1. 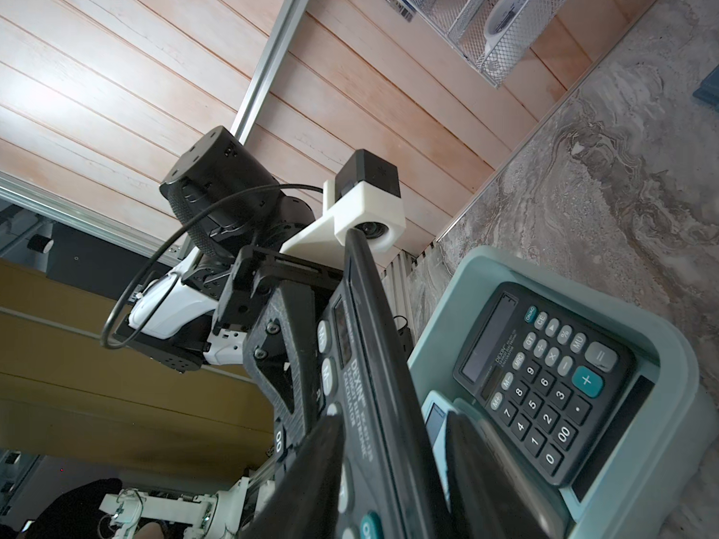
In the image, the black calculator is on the right.
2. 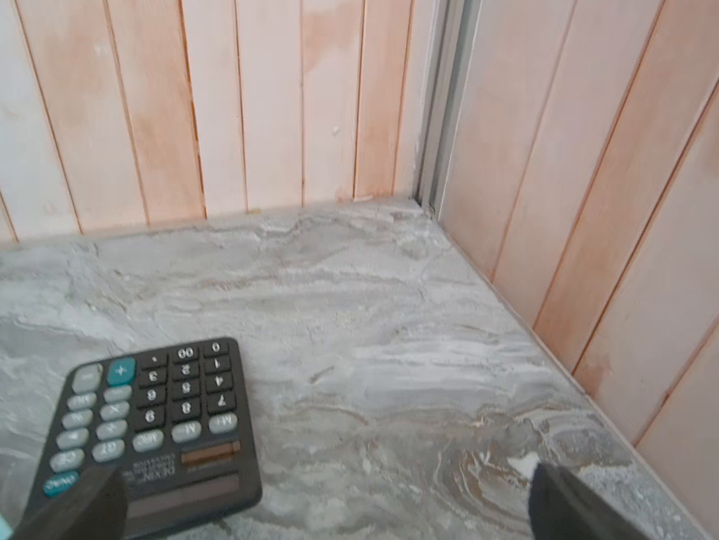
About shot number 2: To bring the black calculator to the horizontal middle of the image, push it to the right.
